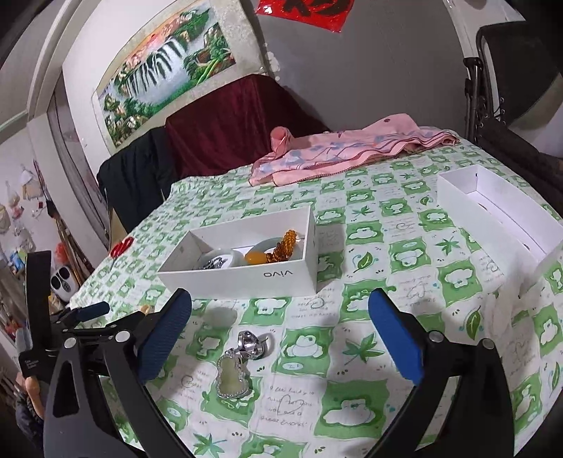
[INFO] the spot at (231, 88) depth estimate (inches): 21.5
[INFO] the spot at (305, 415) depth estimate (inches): 4.1
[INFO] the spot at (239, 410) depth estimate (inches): 4.7
